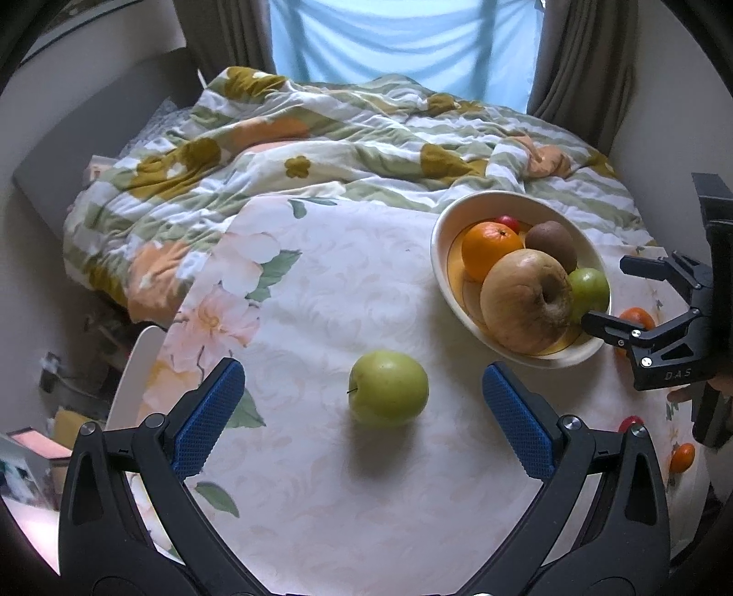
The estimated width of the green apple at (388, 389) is 5 cm.
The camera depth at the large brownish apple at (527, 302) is 15 cm.
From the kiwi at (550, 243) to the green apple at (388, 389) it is 20 cm.
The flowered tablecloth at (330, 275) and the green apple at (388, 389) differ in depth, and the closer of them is the green apple.
